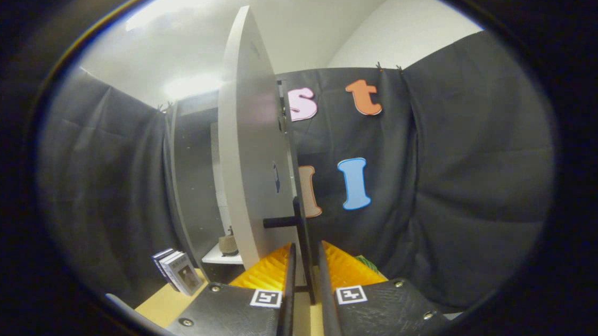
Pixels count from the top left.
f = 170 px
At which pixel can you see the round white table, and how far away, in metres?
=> I'd need a view that shows the round white table, and this one doesn't.
